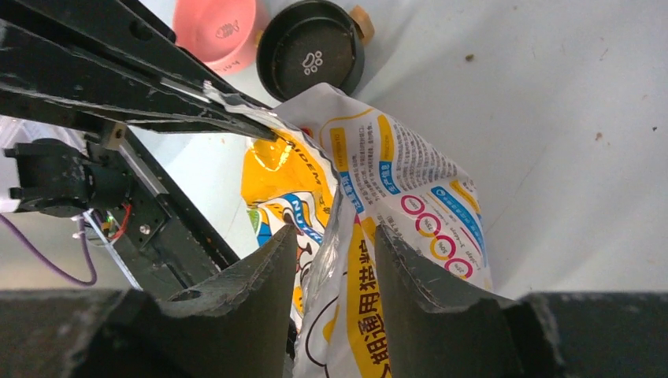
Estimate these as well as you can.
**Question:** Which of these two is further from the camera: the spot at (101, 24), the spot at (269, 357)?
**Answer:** spot at (101, 24)

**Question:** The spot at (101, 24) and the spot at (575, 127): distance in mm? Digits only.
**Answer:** 412

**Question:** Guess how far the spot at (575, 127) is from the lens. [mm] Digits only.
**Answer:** 355

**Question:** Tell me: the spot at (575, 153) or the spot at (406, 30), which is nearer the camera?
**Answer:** spot at (575, 153)

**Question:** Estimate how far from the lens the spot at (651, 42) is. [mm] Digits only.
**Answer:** 341

